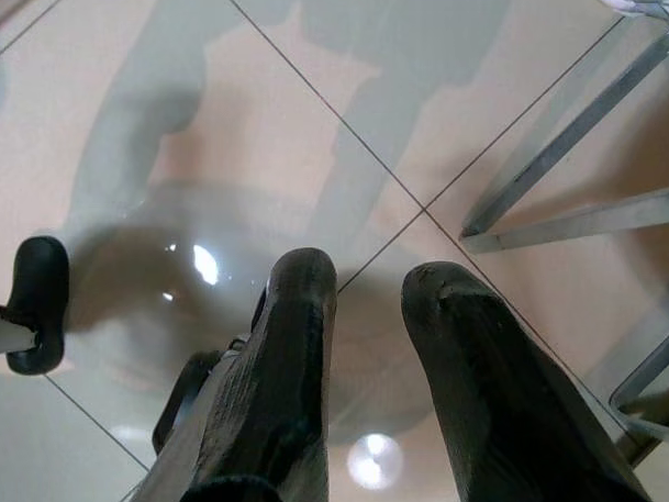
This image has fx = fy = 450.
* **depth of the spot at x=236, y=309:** 25.2 in
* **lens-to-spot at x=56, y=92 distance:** 24.0 in
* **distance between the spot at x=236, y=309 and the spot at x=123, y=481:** 11.8 in
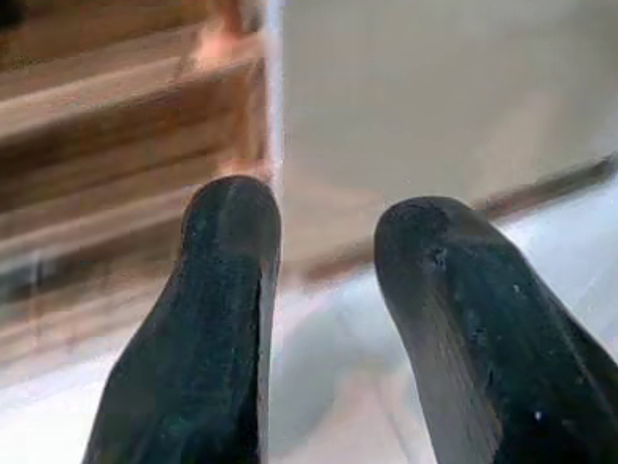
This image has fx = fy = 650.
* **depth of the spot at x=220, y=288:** 2.7 in
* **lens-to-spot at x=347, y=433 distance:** 33.0 in
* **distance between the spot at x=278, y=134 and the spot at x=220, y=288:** 18.3 in
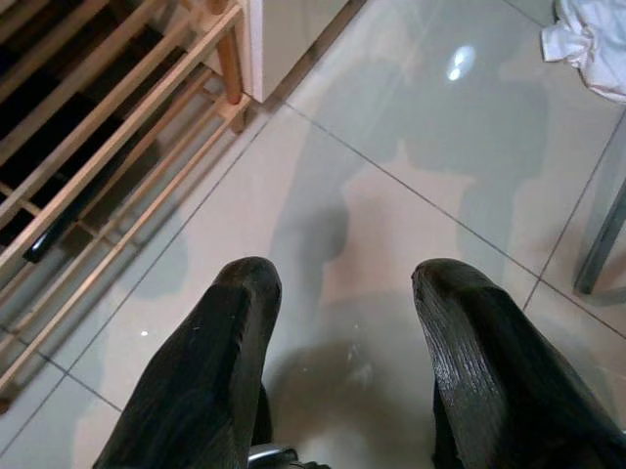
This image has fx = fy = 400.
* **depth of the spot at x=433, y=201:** 27.3 in
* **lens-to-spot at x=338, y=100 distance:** 28.0 in
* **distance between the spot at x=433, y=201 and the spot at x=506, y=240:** 5.7 in
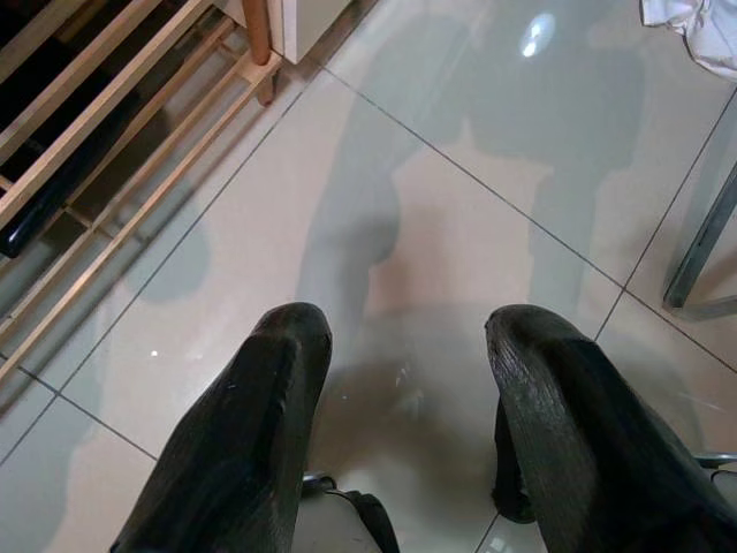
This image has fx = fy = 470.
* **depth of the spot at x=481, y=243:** 26.3 in
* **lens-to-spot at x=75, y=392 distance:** 23.2 in
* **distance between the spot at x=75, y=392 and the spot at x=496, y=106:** 27.2 in
